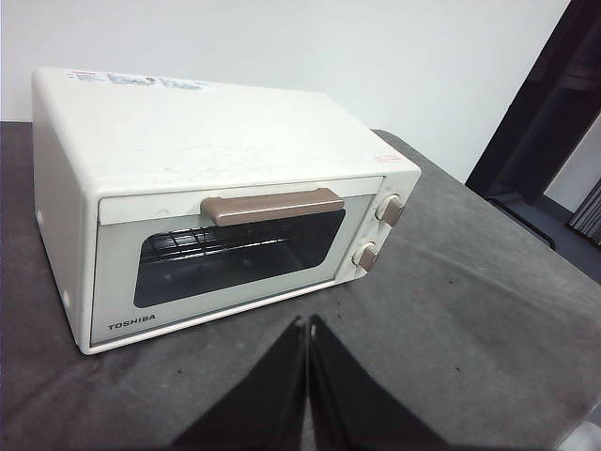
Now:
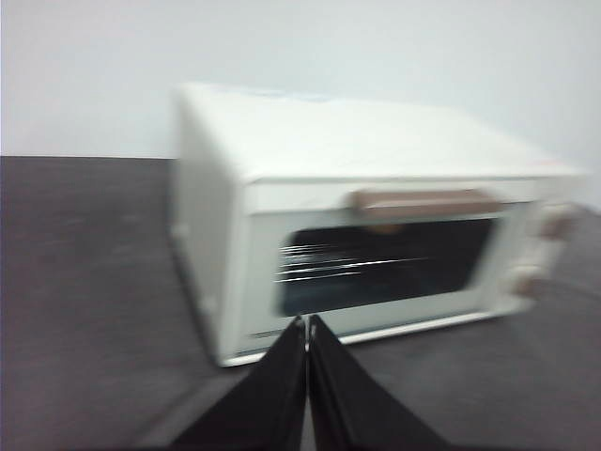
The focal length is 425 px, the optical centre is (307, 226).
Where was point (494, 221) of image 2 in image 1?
[346, 210]
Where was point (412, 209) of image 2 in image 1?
[261, 216]
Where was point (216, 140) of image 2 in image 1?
[64, 144]
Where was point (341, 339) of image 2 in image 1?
[207, 317]
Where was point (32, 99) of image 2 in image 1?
out of view
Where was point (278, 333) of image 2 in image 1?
[143, 320]
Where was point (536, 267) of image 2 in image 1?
[381, 243]
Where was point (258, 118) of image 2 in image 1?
[115, 112]
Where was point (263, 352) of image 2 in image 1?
[129, 338]
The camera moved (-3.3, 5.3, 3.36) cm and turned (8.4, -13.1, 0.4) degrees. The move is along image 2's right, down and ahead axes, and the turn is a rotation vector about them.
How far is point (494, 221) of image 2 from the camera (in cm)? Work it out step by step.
Same point in image 1: (346, 210)
Lens distortion: small
With the camera's turn undone = (346, 210) rotated by (-8.4, 13.1, -0.4) degrees = (449, 273)
Parallax in y = 273 - 221 = 52 px
Pixels from centre = 273 - 226 = 47 px
Depth = (focal length · move down - pixels from centre · move ahead) / parallax = (425 · 5.3 - 47 · 3.36) / 52 = (2252.5 - 157.92) / 52 = 2094.58 / 52 = 40.3 cm
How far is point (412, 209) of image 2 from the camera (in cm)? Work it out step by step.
Same point in image 1: (261, 216)
Lens distortion: small
With the camera's turn undone = (261, 216) rotated by (-8.4, 13.1, -0.4) degrees = (359, 279)
Parallax in y = 279 - 209 = 70 px
Pixels from centre = 279 - 226 = 53 px
Depth = (focal length · move down - pixels from centre · move ahead) / parallax = (425 · 5.3 - 53 · 3.36) / 70 = (2252.5 - 178.08) / 70 = 2074.42 / 70 = 29.6 cm
